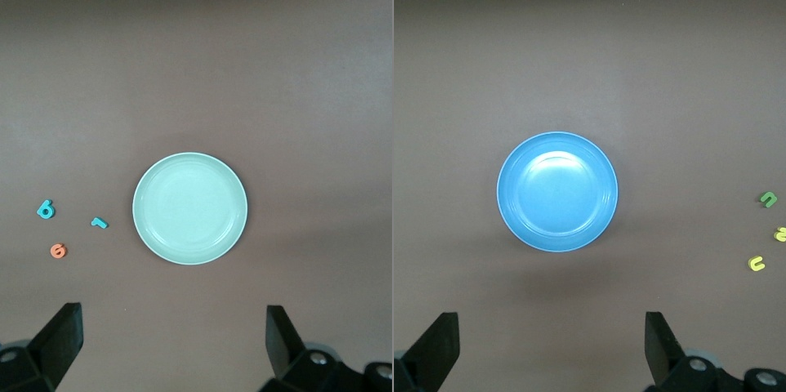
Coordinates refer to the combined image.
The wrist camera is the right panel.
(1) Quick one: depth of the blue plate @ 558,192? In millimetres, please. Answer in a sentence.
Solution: The blue plate @ 558,192 sits 532 millimetres from the camera.
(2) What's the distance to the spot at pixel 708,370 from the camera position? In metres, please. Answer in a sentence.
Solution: In camera coordinates, the spot at pixel 708,370 has a depth of 0.103 metres.
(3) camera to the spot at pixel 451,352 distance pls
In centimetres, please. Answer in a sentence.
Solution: The spot at pixel 451,352 lies at roughly 13.7 centimetres from the camera.
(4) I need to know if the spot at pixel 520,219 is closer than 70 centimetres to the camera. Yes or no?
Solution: Yes.
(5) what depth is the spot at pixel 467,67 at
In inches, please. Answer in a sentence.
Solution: The z-distance from the camera to the spot at pixel 467,67 is 19.9 inches.
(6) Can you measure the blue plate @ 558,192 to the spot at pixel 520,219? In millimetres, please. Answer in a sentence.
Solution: As the crow flies, the blue plate @ 558,192 to the spot at pixel 520,219 is 79 millimetres.
